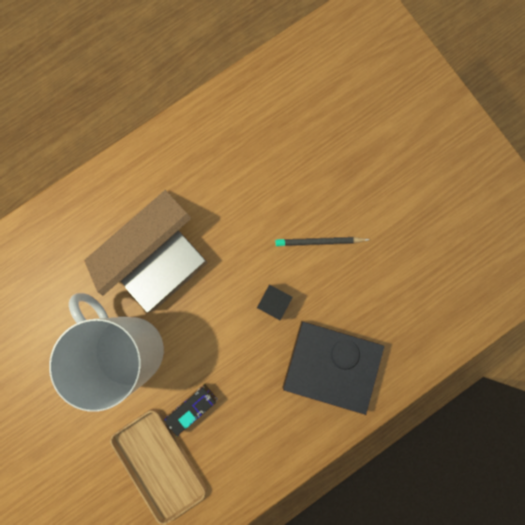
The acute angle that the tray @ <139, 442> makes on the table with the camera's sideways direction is 57°.
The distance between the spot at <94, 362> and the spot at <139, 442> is 118 mm.
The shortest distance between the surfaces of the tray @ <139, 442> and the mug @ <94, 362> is 35 mm.
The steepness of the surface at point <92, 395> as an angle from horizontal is 89°.
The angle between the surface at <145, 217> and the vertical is 48°.
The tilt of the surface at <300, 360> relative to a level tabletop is 0°.
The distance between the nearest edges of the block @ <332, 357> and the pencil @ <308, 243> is 99 mm.
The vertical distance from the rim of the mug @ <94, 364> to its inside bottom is 117 mm.
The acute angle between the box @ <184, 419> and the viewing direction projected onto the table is 45°.
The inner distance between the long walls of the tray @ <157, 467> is 66 mm.
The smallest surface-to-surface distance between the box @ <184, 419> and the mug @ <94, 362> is 50 mm.
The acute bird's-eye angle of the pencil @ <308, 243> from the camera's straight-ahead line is 83°.
